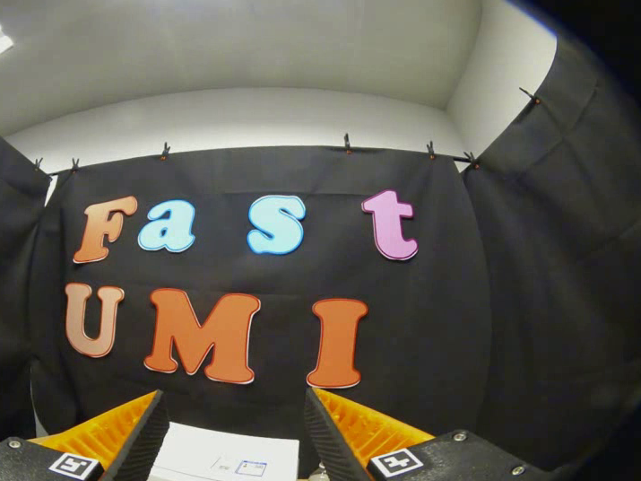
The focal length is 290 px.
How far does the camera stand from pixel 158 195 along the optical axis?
3.035 feet

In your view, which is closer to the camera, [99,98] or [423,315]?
[423,315]

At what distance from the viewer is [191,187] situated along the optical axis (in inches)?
37.15

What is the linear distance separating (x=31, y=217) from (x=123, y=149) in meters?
1.010

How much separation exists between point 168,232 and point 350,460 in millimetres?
946

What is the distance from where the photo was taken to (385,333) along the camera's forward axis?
0.788 m

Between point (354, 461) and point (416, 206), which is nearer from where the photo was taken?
point (354, 461)

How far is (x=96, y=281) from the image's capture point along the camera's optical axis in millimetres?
757

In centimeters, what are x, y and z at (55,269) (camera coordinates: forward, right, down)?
(74.9, -102.6, 10.9)

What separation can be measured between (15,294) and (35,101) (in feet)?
7.242

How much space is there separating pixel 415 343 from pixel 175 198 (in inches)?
38.55

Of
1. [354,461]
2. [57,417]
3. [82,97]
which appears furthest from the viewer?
[82,97]

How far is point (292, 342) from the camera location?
0.756m

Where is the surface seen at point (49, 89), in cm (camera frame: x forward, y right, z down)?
(120.5, -202.9, -159.6)

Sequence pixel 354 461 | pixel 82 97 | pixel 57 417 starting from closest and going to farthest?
pixel 354 461 → pixel 57 417 → pixel 82 97

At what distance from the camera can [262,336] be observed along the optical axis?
2.478ft

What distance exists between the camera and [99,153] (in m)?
1.498

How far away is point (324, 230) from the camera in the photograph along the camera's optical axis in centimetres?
91.0

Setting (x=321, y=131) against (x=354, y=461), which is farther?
(x=321, y=131)

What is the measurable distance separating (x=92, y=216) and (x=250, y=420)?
1048 millimetres

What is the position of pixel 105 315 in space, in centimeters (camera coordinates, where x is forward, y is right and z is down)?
(70.8, -69.7, 27.9)

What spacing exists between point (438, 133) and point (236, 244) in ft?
6.264

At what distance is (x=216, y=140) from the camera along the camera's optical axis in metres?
1.708
